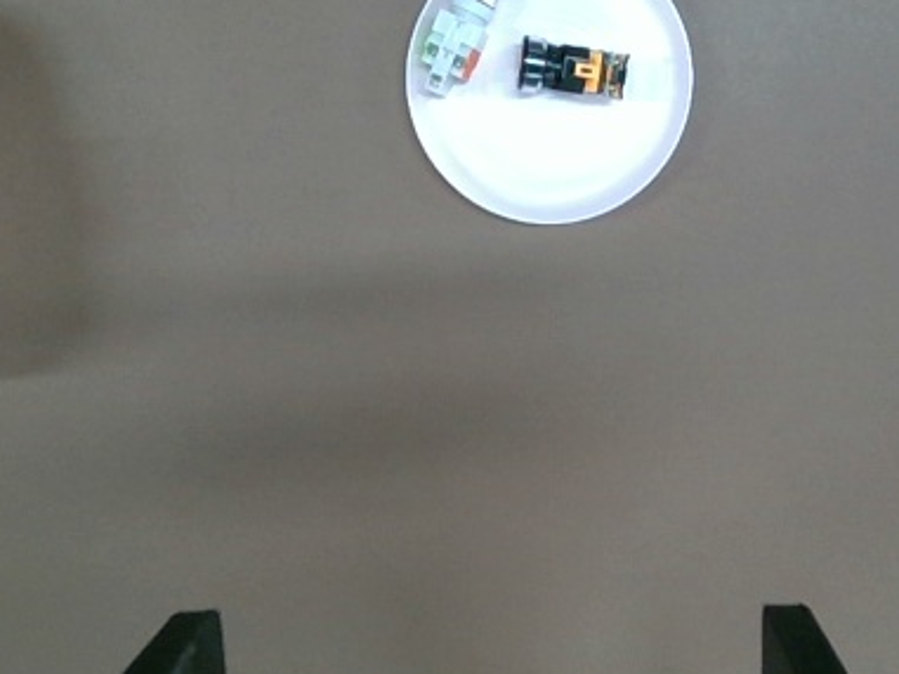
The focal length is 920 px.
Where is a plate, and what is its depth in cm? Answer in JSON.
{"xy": [572, 175], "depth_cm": 61.4}
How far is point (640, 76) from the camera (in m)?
0.599
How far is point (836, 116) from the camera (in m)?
0.603
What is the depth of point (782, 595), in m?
0.666
